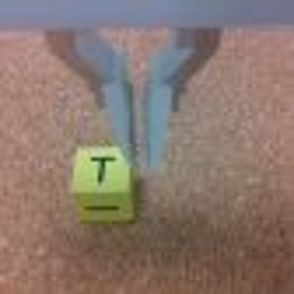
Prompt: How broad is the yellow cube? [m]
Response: About 0.035 m

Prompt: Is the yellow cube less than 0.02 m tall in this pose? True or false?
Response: False

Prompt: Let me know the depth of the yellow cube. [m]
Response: About 0.218 m

